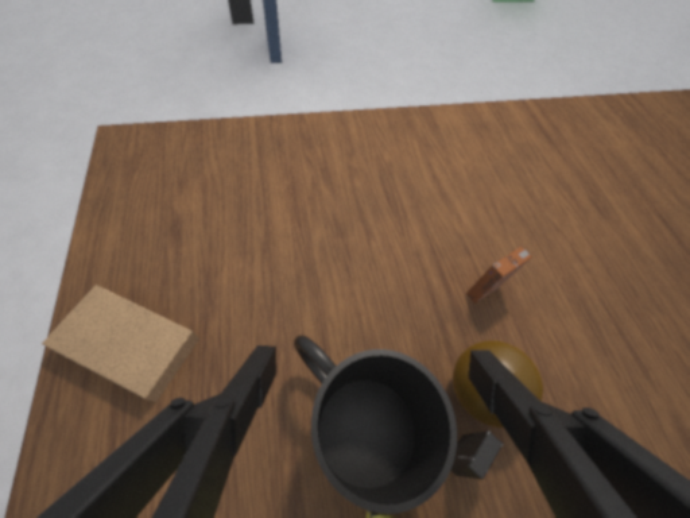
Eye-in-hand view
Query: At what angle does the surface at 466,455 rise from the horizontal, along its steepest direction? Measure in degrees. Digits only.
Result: 89
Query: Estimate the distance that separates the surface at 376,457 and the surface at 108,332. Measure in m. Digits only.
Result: 0.244
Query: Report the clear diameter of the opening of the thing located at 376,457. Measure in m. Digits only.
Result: 0.082
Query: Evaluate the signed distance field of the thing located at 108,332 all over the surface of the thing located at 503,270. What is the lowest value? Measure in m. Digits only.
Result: 0.264
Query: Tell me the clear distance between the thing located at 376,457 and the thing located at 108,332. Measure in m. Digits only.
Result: 0.092
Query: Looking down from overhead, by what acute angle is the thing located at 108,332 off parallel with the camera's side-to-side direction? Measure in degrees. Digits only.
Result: 24
